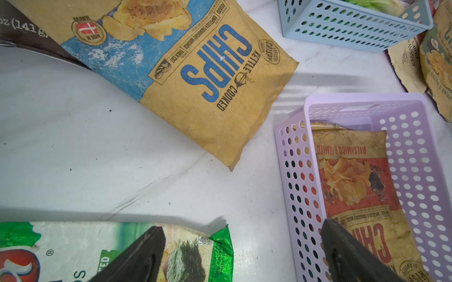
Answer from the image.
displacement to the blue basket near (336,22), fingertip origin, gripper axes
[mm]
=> Move the gripper 165 mm to the right, 133 mm up and 245 mm forward.
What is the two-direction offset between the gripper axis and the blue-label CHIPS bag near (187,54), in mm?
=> Aligning the claw with the blue-label CHIPS bag near (187,54) in the gripper's own frame takes 58 mm to the left and 90 mm up.
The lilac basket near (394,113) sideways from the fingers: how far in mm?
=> Around 292 mm to the right.
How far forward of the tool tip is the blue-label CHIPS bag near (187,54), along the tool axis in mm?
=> About 163 mm, forward only.
